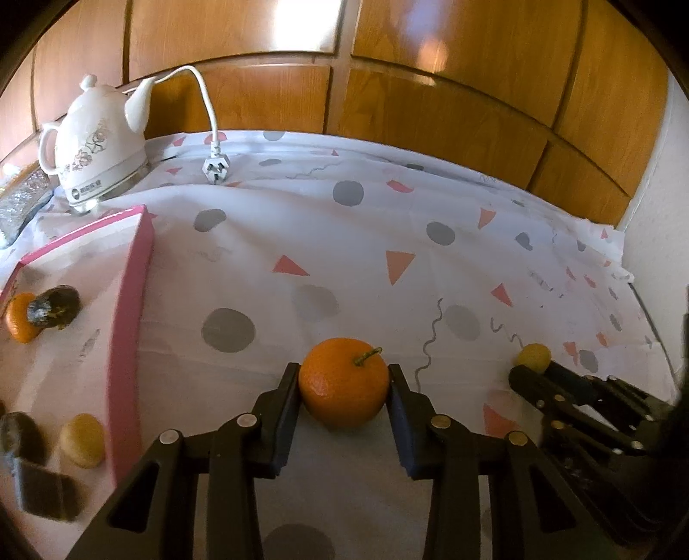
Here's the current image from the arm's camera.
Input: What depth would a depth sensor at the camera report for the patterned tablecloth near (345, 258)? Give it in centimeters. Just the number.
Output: 19.4
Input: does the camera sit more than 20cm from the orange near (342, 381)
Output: no
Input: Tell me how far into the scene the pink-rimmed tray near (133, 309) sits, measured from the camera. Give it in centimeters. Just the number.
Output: 12.3
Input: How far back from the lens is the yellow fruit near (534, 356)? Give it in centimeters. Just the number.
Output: 14.0
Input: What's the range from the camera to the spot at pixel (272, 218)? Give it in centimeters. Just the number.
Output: 20.9
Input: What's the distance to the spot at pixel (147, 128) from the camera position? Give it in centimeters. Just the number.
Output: 29.0
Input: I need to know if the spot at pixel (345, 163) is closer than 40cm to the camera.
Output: yes
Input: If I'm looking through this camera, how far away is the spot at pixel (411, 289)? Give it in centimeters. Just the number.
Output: 18.6
